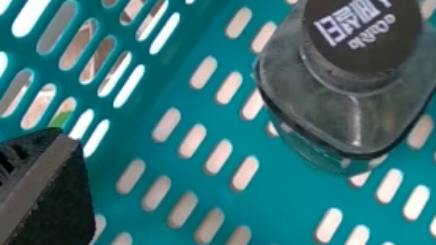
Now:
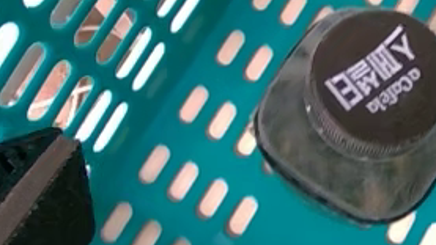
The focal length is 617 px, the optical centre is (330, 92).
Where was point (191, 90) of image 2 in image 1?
[201, 59]
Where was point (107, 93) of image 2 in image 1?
[128, 54]
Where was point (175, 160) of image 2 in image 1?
[185, 122]
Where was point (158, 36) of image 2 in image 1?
[174, 6]
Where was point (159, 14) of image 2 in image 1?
out of view
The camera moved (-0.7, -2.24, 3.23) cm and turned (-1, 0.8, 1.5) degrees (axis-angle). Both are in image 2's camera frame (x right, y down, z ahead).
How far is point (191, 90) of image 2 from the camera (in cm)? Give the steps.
Match in image 1: (201, 59)
Lens distortion: small
Corrected for the turn = (201, 59) rotated by (1, -0.8, -1.5) degrees = (191, 52)
Shift in y = 52 − 90 = -38 px
Pixels from centre = 52 − 92 = -40 px
Depth = (focal length × move down − pixels from centre × move ahead) ÷ shift = (617 × (-2.24) − (-40) × 3.23) ÷ (-38) = (-1382.08 − (-129.2)) ÷ (-38) = -1252.88 ÷ (-38) = 33.0 cm
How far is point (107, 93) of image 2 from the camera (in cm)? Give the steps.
Match in image 1: (128, 54)
Lens distortion: small
Corrected for the turn = (128, 54) rotated by (1, -0.8, -1.5) degrees = (117, 48)
Shift in y = 48 − 93 = -45 px
Pixels from centre = 48 − 92 = -44 px
Depth = (focal length × move down − pixels from centre × move ahead) ÷ shift = (617 × (-2.24) − (-44) × 3.23) ÷ (-45) = (-1382.08 − (-142.12)) ÷ (-45) = -1239.96 ÷ (-45) = 27.6 cm
